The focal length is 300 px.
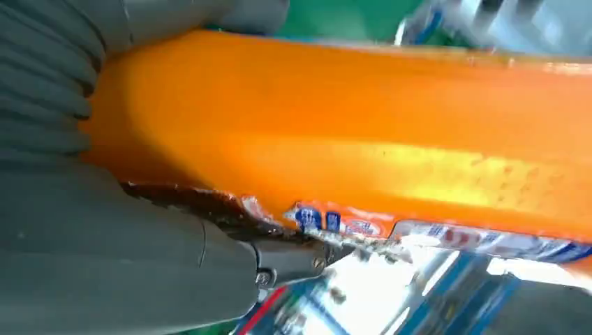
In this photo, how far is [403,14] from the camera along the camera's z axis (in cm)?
83.0
